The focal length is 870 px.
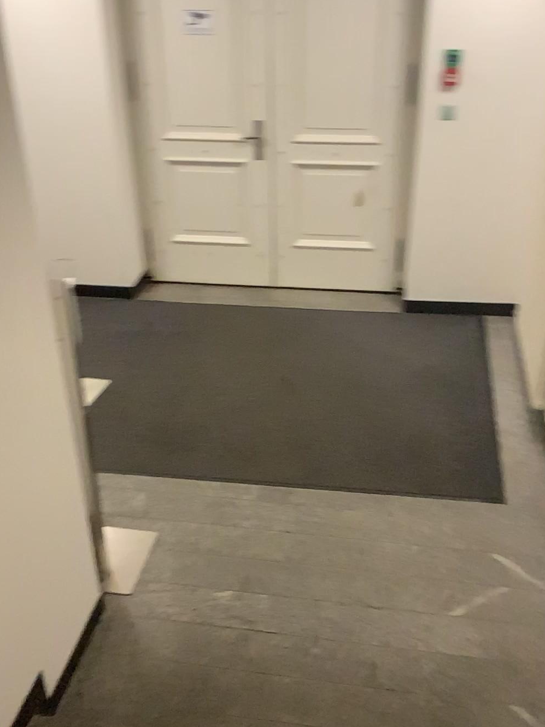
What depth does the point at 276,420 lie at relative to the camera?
15.5ft

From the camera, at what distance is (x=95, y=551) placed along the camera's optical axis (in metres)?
3.51

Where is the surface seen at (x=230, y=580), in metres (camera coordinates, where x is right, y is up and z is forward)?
(-0.17, -0.92, 3.63)

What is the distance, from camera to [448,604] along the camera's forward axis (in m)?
3.49

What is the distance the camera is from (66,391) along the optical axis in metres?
3.03

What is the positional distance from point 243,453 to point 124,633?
1311 mm

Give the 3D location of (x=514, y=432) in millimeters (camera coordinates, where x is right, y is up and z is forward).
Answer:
(1269, -365, 4559)

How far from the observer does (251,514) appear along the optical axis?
401cm

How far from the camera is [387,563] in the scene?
12.2ft

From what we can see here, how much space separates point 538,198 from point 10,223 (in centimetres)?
255

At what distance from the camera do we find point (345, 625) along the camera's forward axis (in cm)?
339

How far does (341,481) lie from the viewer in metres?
4.20

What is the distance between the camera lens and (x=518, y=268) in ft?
14.3

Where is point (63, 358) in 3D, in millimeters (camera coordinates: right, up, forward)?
(-734, 15, 3042)
